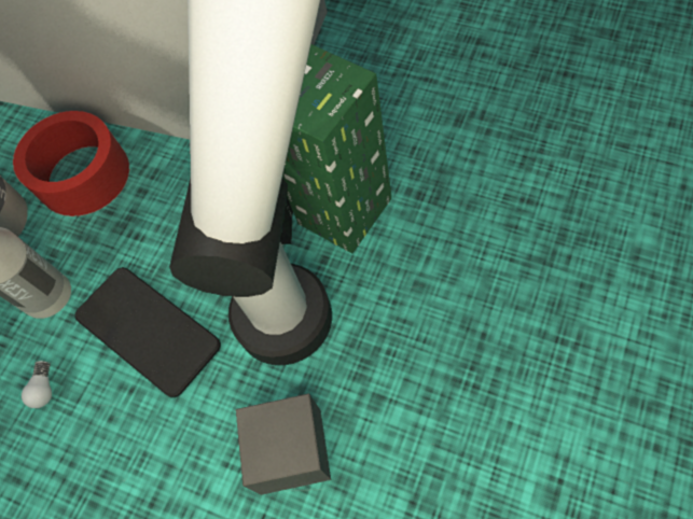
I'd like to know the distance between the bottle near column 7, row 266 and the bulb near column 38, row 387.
0.114 metres
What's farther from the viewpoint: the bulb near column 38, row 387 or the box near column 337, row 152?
The bulb
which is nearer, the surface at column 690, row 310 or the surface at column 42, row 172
The surface at column 690, row 310
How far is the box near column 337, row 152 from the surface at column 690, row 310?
0.358 metres
